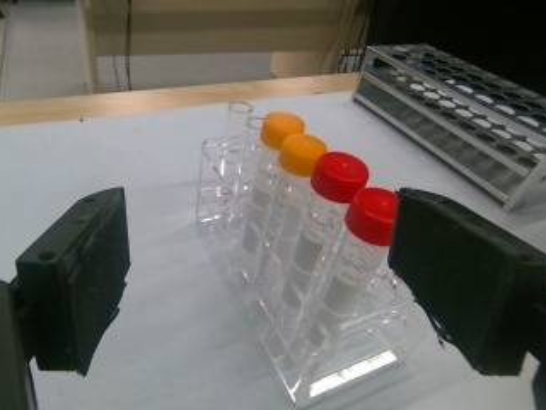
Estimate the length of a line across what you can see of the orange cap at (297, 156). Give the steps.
True span ≈ 2.0 cm
Endpoints: (288, 172), (311, 136)
Span in the image = √((311 − 288)² + (172 − 136)²) = 43 px
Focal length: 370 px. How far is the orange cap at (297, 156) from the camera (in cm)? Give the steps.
Depth = focal length × true span / span in the image = 370 × 2.0 / 43 = 17.2 cm
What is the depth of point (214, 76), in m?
2.295
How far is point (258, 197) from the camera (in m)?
0.203
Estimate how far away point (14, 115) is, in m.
0.427
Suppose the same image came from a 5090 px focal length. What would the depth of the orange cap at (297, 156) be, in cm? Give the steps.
Depth = focal length × true span / span in the image = 5090 × 2.0 / 43 = 236.7 cm
